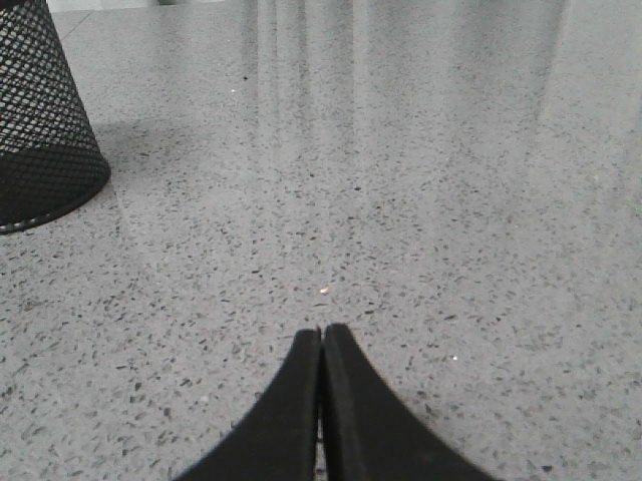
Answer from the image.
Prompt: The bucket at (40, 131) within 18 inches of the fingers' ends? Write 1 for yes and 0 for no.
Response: 1

